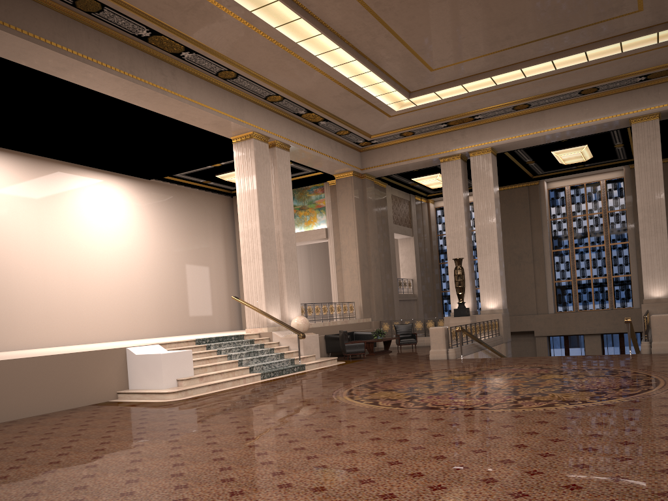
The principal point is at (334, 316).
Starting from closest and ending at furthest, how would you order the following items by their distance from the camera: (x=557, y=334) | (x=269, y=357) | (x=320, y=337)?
(x=269, y=357) < (x=320, y=337) < (x=557, y=334)

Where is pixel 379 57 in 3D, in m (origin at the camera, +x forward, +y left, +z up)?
(13.93, -1.10, 6.27)

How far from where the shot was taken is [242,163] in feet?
51.3

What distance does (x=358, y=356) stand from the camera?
56.8ft

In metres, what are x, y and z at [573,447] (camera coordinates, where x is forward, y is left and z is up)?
(4.97, -2.07, -1.13)

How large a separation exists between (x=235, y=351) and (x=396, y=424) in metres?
7.77

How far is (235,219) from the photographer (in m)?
23.1

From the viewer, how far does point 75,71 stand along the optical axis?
11.1 meters

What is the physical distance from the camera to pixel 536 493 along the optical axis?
3.84m

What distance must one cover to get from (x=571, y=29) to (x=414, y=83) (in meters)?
4.09

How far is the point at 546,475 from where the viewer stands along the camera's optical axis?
4.23 metres

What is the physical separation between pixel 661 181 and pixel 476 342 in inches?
277

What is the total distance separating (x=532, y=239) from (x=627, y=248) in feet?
12.1

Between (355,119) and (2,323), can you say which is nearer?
(2,323)

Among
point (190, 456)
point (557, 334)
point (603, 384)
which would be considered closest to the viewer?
point (190, 456)

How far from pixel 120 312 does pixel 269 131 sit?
7418 millimetres

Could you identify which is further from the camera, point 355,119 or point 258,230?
point 355,119

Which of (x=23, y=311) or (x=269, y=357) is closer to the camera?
(x=269, y=357)

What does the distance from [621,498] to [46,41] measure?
36.7ft

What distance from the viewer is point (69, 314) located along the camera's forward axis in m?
16.6

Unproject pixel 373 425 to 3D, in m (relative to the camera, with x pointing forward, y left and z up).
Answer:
(6.55, -0.45, -1.24)

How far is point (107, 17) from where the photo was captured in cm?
1091

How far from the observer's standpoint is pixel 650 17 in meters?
12.9
